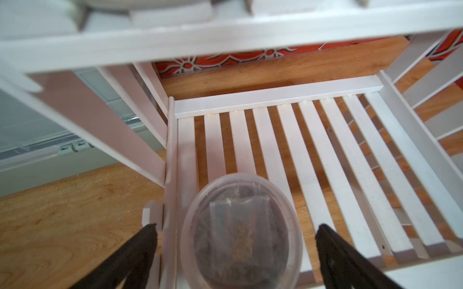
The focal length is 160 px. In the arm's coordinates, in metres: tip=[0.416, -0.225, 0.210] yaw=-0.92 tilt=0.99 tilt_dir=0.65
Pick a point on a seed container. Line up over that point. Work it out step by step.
Seed container: pixel (240, 230)
Where the gripper would land: (234, 231)
Error right in the picture ≈ 0.004 m
Error up in the picture ≈ 0.001 m
Picture right, in the arm's axes = (cos(yaw), sin(yaw)) = (cos(-0.92), sin(-0.92)) = (0.606, -0.796)
Picture up, in the arm's axes = (-sin(yaw), cos(yaw)) = (0.796, 0.606)
Move = error right × picture right + error up × picture up = 0.004 × (0.606, -0.796) + 0.001 × (0.796, 0.606) = (0.003, -0.003) m
Target = tip + move = (0.416, -0.225) + (0.003, -0.003) = (0.419, -0.228) m
Distance to move = √(0.003² + (-0.003)²) = 0.004 m
Lined up to begin with (within 0.02 m)? 0.004 < 0.02, so yes
